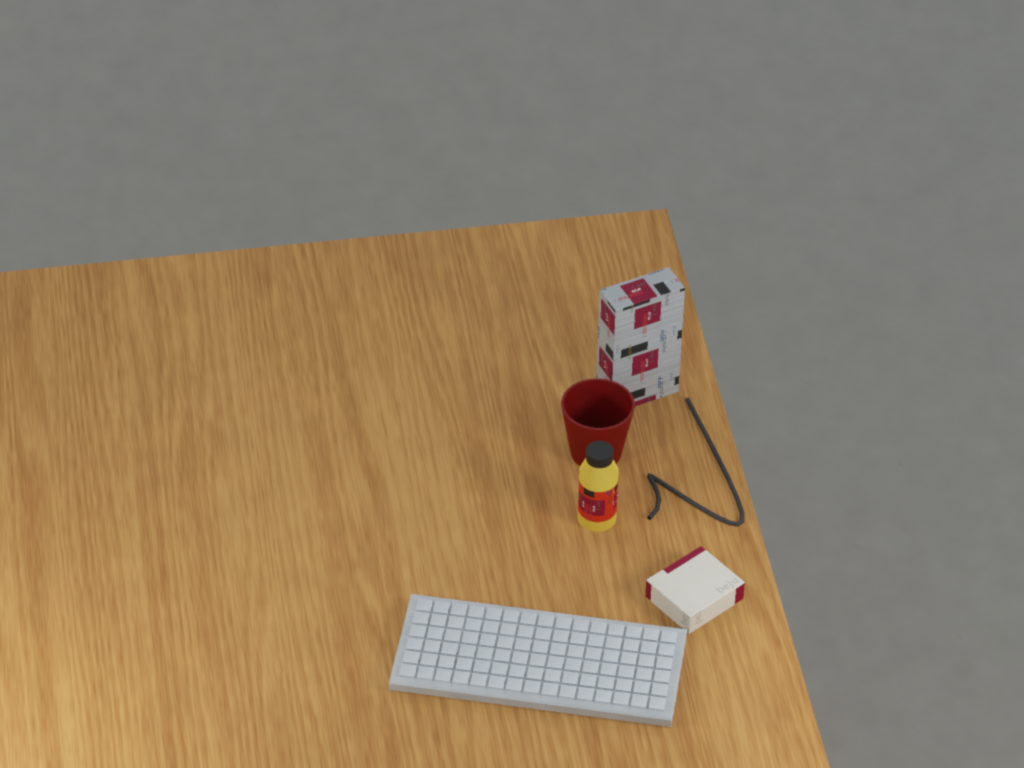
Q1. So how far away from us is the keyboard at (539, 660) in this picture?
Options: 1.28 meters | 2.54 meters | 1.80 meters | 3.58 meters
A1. 3.58 meters

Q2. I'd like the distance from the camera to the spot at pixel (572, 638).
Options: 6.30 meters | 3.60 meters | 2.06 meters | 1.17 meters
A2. 3.60 meters

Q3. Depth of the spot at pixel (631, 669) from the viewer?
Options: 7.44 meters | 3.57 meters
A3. 3.57 meters

